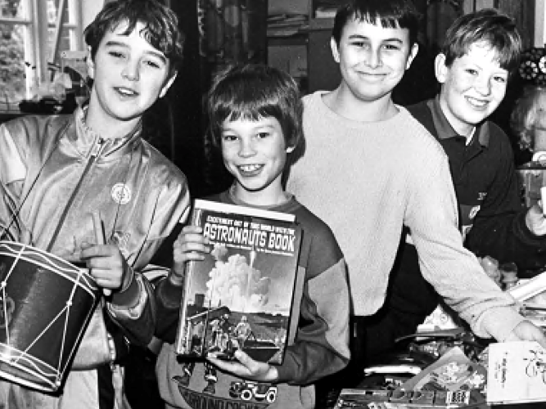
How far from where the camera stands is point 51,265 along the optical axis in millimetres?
1980

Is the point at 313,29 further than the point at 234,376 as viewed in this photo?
Yes

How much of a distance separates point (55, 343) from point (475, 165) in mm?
1591

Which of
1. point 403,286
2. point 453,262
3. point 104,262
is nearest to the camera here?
point 104,262

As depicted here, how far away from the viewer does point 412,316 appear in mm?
3229

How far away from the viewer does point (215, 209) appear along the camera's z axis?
215cm

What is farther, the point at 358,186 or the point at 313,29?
the point at 313,29

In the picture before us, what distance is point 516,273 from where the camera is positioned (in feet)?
10.8

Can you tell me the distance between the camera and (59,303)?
2.00 metres

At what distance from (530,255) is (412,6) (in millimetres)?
1156

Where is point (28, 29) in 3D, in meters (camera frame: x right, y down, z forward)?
(-0.69, -0.50, 2.67)

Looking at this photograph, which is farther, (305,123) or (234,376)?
(305,123)

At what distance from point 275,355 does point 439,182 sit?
2.56ft

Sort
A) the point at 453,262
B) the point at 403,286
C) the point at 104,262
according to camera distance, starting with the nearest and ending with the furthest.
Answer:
the point at 104,262 → the point at 453,262 → the point at 403,286

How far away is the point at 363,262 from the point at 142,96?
2.62 feet

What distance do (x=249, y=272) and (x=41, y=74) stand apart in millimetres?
978

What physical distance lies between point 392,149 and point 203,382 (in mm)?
839

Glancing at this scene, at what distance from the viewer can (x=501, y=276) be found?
327 cm

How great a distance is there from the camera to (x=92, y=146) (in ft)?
7.34

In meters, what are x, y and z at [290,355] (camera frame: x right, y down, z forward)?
(0.04, 0.35, 2.17)

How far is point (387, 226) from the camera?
2.62 metres

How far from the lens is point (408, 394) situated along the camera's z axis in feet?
8.04

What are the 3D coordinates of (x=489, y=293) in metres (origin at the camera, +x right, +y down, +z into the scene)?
(0.59, 0.24, 2.57)
